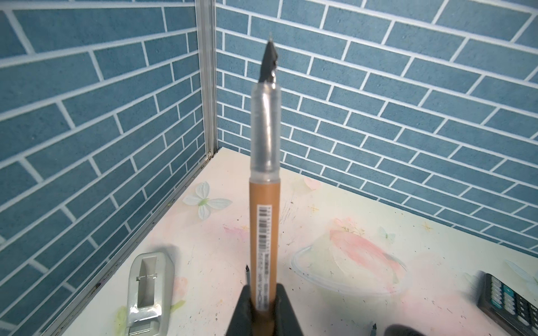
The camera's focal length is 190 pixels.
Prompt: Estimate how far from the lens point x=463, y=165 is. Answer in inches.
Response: About 17.7 inches

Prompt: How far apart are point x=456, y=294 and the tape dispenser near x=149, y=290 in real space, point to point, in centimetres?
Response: About 62.0 centimetres

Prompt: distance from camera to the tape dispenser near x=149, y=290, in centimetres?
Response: About 29.7 centimetres

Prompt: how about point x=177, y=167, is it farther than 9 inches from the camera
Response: Yes

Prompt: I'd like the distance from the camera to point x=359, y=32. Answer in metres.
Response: About 0.372 metres

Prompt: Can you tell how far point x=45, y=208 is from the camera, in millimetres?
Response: About 256 millimetres

